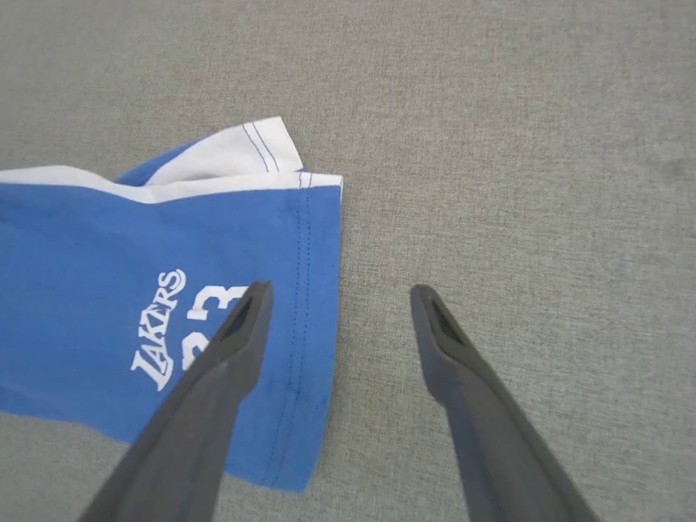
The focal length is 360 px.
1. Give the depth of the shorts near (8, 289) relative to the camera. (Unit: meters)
0.164 m
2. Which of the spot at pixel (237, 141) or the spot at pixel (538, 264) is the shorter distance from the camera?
the spot at pixel (538, 264)
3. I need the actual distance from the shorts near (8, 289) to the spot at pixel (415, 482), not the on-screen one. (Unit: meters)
0.209 m
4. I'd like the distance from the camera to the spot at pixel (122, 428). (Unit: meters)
0.156 m
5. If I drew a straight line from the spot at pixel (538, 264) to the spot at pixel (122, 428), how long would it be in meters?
0.194 m
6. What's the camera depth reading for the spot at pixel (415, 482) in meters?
0.142 m
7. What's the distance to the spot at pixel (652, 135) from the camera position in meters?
0.150 m
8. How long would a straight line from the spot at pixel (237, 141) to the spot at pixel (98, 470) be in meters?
0.179 m
